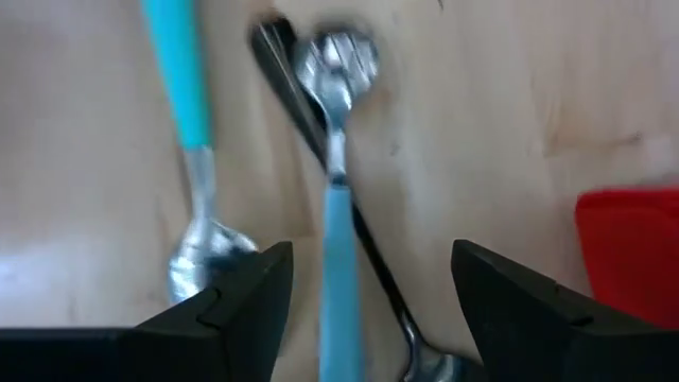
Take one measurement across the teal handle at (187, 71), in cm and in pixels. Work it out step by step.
Real size ≈ 1.4 cm
Edges: (161, 75), (202, 69)
Apparent size = √((202 − 161)² + (75 − 69)²) = 41 px
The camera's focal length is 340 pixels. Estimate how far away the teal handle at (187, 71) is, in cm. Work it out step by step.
Distance from the camera = focal length × real size / apparent size = 340 × 1.4 / 41 = 11.6 cm
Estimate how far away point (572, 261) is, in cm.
12.0
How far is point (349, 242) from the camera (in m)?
0.12
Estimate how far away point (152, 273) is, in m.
0.13
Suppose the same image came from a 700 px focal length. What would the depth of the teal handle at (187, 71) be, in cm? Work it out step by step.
Distance from the camera = focal length × real size / apparent size = 700 × 1.4 / 41 = 23.9 cm
